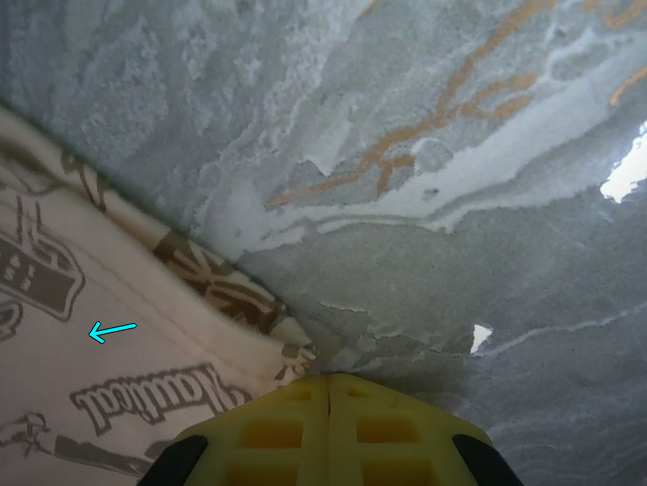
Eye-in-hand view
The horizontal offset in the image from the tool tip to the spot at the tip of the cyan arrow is 6.0 cm to the left.
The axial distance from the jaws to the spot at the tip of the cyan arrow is 1.0 cm.
